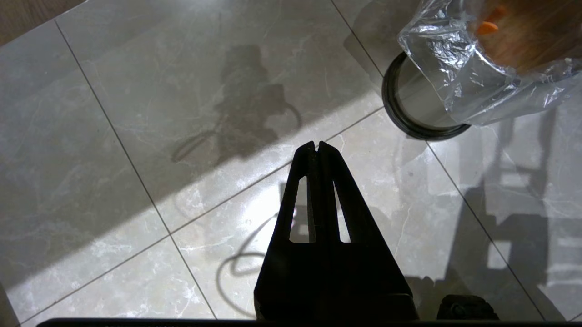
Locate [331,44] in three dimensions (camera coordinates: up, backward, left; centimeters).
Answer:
(31.0, -73.6, -10.0)

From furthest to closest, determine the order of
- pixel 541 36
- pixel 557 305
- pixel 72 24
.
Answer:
pixel 72 24 > pixel 557 305 > pixel 541 36

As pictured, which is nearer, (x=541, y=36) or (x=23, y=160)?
(x=541, y=36)

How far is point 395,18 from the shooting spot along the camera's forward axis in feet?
2.428

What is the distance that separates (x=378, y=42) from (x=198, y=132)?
1.624 ft

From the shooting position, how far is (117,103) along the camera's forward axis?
720 mm

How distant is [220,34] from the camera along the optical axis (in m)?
0.742

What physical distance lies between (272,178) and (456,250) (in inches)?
17.85

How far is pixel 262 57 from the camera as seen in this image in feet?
2.407

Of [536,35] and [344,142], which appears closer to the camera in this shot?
[536,35]

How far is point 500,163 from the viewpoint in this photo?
0.693m

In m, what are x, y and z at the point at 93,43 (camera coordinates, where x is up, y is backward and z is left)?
(0.318, -0.739, 0.498)

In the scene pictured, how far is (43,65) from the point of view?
735 millimetres

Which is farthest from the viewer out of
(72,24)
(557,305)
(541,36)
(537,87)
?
(72,24)

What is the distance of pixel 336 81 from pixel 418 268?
47.7 centimetres

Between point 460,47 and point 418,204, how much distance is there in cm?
38.7

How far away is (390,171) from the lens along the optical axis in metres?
0.696

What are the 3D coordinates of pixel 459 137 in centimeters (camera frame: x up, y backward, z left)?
(7.4, -70.1, -40.2)

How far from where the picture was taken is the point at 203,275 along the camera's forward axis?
0.674m

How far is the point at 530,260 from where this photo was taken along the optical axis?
2.190ft

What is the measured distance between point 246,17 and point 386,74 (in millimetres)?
379

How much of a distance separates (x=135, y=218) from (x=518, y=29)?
86.9cm

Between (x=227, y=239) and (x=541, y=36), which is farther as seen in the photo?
(x=227, y=239)
